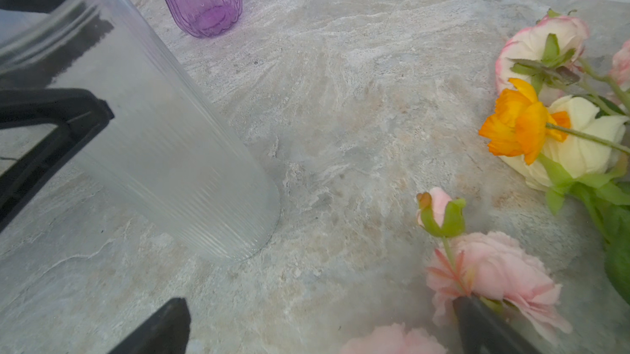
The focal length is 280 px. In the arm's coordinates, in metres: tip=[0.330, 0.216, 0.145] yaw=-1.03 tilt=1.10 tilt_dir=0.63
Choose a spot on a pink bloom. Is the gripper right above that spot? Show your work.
Pink bloom: at (493, 275)
Spot straight below the gripper: (347, 339)
Error right in the picture ~ 0.087 m
Error up in the picture ~ 0.026 m
Picture right, in the arm's axes = (cos(yaw), sin(yaw)) = (cos(-1.03), sin(-1.03)) = (0.515, -0.857)
Picture up, in the arm's axes = (-sin(yaw), cos(yaw)) = (0.857, 0.515)
Move = error right * picture right + error up * picture up = 0.087 * (0.515, -0.857) + 0.026 * (0.857, 0.515) = (0.067, -0.061) m
Goal = tip + move = (0.330, 0.216) + (0.067, -0.061) = (0.397, 0.155) m
Length of the move = sqrt(0.067**2 + (-0.061)**2) = 0.091 m
Lined up (within 0.02 m)? 0.091 >= 0.02, so no
